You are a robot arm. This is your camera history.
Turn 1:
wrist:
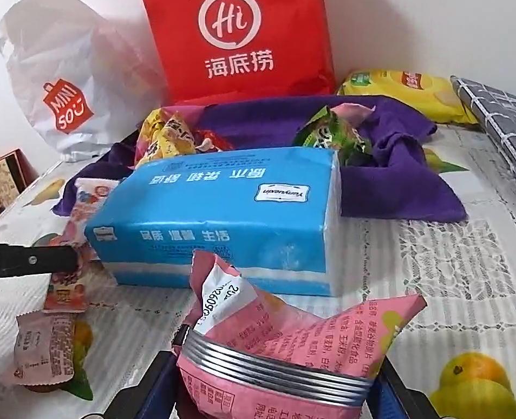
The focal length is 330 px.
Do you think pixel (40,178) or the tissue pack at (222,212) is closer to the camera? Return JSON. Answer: {"estimate": "tissue pack at (222,212)"}
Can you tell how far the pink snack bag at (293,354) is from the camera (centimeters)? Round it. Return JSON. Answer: {"estimate_cm": 9}
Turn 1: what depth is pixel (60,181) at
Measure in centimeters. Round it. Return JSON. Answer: {"estimate_cm": 46}
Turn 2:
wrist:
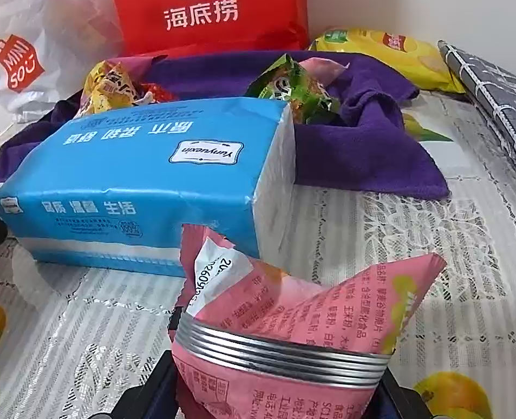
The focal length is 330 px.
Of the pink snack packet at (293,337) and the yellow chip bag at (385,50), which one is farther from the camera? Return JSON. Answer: {"estimate": "yellow chip bag"}
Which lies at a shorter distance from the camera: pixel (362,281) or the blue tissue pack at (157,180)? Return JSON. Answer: {"estimate": "pixel (362,281)"}
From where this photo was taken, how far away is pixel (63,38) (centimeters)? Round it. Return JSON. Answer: {"estimate_cm": 35}
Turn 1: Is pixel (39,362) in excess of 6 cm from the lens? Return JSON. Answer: {"estimate": true}
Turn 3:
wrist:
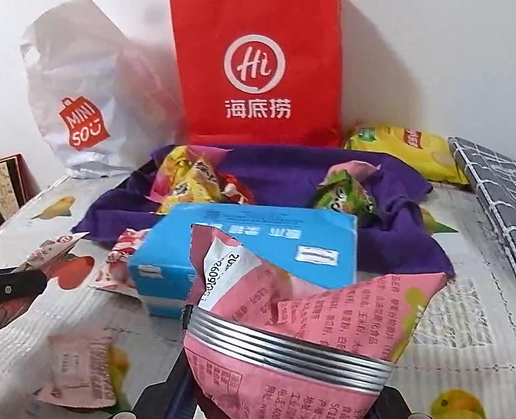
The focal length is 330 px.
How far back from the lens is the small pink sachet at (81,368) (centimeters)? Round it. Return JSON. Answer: {"estimate_cm": 18}
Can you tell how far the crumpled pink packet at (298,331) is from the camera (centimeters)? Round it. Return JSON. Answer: {"estimate_cm": 9}
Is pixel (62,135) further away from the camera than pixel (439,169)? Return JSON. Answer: {"estimate": true}
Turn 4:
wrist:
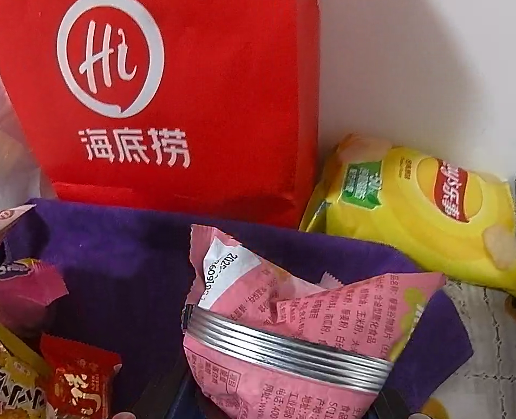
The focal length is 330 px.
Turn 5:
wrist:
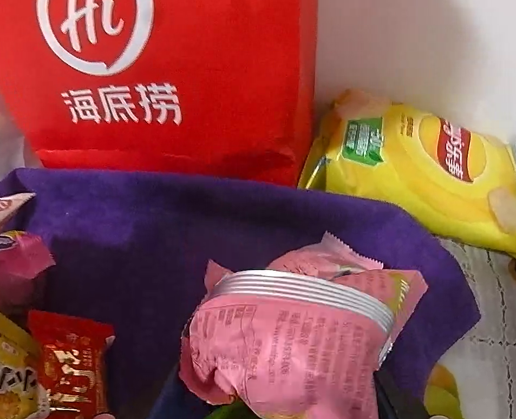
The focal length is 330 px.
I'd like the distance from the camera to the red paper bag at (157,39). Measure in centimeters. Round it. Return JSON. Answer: {"estimate_cm": 15}
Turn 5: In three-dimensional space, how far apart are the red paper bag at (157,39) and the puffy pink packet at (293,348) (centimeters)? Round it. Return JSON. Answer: {"estimate_cm": 16}
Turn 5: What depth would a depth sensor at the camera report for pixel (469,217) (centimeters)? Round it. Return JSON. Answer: {"estimate_cm": 20}
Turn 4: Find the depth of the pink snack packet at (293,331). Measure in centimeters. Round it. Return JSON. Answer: {"estimate_cm": 9}
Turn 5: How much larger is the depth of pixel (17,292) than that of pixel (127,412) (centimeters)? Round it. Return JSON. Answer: {"estimate_cm": 7}
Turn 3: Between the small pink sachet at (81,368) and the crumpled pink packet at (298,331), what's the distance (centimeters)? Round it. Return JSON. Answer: {"estimate_cm": 18}
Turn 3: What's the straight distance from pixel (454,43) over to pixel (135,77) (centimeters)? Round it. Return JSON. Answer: {"estimate_cm": 50}
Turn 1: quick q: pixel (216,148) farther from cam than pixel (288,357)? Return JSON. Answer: {"estimate": true}
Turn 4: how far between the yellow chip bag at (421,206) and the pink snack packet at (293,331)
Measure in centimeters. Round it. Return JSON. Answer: {"estimate_cm": 17}
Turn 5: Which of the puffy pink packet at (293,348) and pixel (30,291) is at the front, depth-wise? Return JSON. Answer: {"estimate": "puffy pink packet at (293,348)"}
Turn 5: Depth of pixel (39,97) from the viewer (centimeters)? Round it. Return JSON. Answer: {"estimate_cm": 20}
